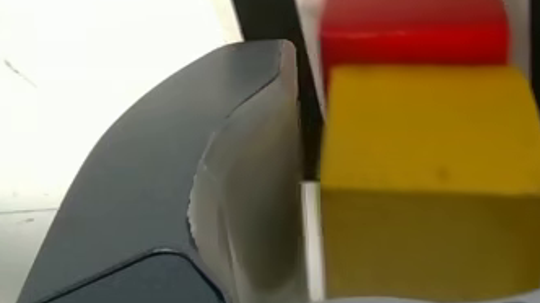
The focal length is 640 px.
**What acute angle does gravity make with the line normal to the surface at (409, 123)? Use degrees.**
about 86°

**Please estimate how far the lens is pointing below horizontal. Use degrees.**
about 50°

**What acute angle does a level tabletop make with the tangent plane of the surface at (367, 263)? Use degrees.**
about 6°

